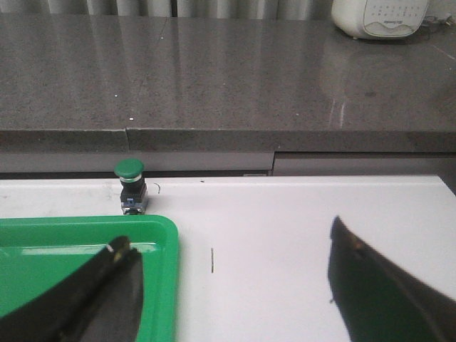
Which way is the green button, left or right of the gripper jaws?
Left.
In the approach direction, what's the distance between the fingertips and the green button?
Around 34.1 cm.
